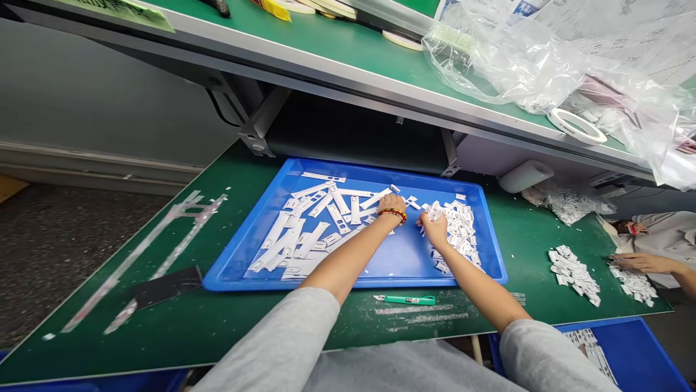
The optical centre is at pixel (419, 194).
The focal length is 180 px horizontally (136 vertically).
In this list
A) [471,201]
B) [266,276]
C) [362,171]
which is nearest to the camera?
[266,276]

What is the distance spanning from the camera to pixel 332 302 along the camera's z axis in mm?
201

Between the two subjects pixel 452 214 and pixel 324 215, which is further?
pixel 452 214

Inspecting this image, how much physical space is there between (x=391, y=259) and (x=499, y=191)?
1.906ft

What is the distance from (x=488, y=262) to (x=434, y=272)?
0.162m

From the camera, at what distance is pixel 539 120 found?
0.281 m

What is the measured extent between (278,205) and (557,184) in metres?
0.955

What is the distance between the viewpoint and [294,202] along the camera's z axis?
43.8cm

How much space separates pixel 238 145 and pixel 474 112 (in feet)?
1.995

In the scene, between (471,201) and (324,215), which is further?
(471,201)

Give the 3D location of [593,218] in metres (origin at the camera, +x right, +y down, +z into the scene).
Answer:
(0.842, 0.151, 0.857)

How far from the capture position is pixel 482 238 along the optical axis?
53.7 cm

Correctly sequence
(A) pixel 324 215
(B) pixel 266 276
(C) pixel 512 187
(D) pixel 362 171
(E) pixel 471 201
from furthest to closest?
(C) pixel 512 187 → (E) pixel 471 201 → (D) pixel 362 171 → (A) pixel 324 215 → (B) pixel 266 276

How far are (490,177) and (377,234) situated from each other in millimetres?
641

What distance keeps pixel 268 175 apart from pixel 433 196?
465 millimetres

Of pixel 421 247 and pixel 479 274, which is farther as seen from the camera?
pixel 421 247

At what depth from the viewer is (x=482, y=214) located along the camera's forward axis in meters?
0.560

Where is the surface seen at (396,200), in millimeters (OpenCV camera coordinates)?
(-60, 19, 477)

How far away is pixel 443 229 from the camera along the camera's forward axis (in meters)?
0.416

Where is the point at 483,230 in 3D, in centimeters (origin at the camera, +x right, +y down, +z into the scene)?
(19.6, 14.2, 54.0)

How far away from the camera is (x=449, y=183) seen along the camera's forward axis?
0.610m

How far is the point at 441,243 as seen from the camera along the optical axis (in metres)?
0.400

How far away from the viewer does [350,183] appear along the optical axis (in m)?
0.519
